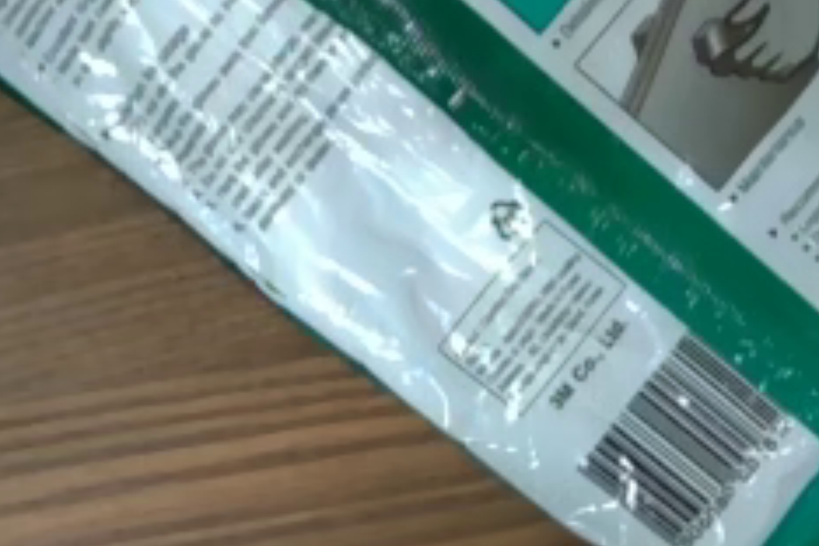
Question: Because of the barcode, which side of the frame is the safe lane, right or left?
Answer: Left

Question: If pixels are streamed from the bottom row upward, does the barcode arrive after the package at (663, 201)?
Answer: No

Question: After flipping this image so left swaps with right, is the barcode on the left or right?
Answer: Left

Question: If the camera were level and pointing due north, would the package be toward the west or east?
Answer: East

